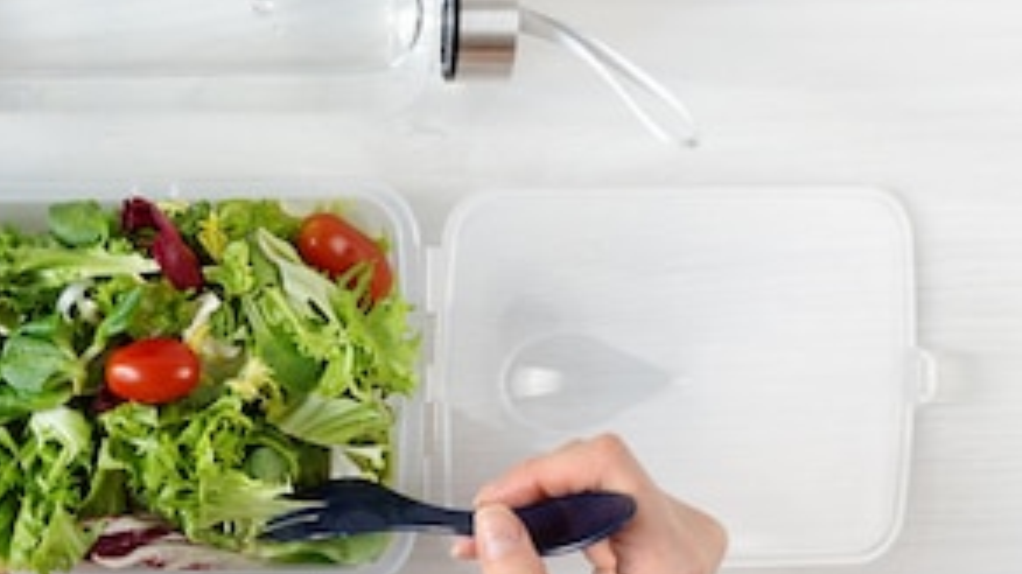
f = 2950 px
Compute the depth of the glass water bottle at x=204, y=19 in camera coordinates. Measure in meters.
Close to 1.049 m.
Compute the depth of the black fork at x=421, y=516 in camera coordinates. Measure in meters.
Close to 0.979 m.
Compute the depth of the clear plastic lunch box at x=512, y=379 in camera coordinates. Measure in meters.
Close to 1.053 m.
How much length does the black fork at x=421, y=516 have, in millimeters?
About 120 mm.
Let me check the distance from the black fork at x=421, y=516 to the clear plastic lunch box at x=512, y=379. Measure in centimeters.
I get 9.7 cm.
